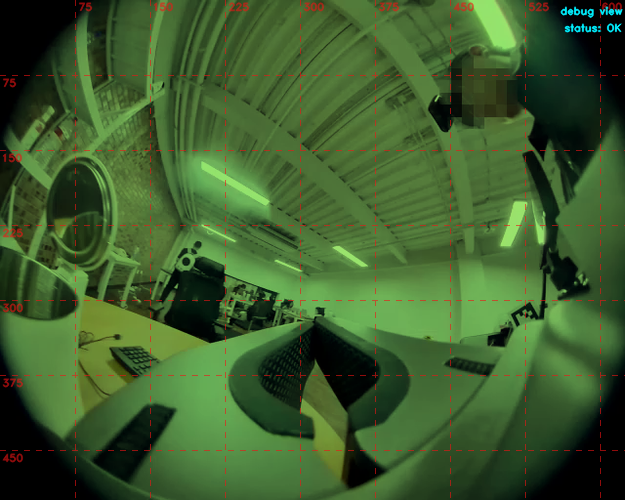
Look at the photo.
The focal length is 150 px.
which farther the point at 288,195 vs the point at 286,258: The point at 286,258.
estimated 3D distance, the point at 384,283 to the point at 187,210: 19 ft.
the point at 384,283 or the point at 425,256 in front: The point at 425,256.
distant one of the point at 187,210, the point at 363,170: The point at 187,210.
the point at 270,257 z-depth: 17 ft.
